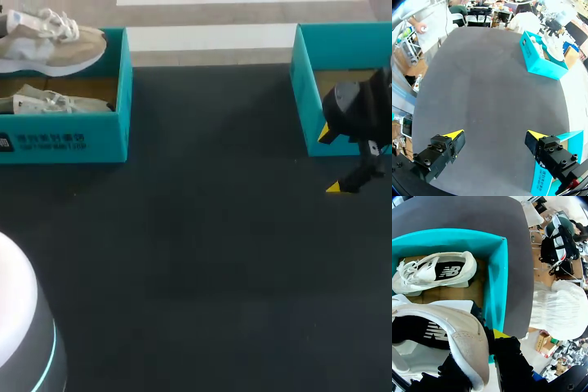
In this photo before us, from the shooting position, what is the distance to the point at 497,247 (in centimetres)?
19.4

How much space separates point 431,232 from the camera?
0.114 meters

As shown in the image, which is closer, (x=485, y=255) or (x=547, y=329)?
(x=485, y=255)

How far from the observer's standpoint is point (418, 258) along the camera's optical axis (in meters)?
0.206

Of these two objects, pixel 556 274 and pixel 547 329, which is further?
pixel 556 274

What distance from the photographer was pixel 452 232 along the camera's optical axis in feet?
0.431

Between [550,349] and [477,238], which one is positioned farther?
[550,349]

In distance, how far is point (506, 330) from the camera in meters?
0.333

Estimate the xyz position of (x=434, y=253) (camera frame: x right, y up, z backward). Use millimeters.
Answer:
(-172, 132, -211)

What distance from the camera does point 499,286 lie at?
18.1 cm

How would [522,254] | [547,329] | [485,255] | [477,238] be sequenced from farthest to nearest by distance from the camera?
[547,329], [522,254], [485,255], [477,238]

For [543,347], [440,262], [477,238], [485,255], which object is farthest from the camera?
[543,347]

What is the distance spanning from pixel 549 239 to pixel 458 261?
1184 millimetres

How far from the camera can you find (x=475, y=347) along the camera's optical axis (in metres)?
0.063

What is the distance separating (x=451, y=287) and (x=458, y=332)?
0.219 m

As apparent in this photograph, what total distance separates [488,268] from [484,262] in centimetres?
4.3

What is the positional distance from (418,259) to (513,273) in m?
0.367

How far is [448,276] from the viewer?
20.6cm

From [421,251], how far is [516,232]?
1.351 feet

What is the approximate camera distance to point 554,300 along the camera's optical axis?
441 millimetres

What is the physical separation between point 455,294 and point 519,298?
0.248 metres

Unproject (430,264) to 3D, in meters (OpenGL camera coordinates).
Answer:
(-0.122, 0.063, -0.143)

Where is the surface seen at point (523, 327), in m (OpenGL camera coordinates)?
(0.161, -0.158, -0.365)
